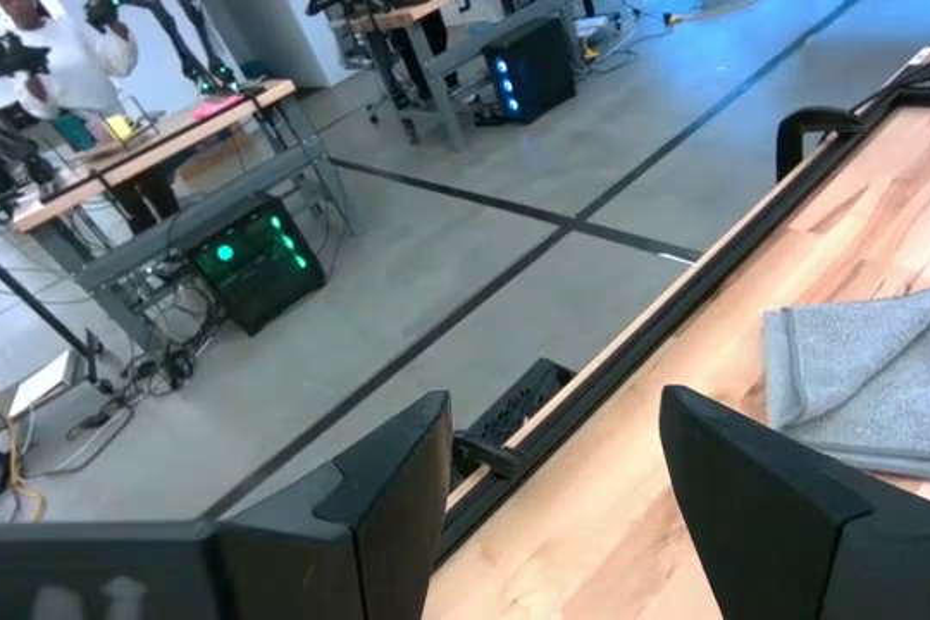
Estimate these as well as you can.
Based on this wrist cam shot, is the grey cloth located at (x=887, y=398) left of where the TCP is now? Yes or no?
No.
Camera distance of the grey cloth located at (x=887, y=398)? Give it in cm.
Somewhere near 40.8 centimeters.
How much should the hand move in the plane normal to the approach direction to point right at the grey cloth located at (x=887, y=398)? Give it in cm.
It's 27.4 centimeters right and 14.2 centimeters down in the gripper's frame.
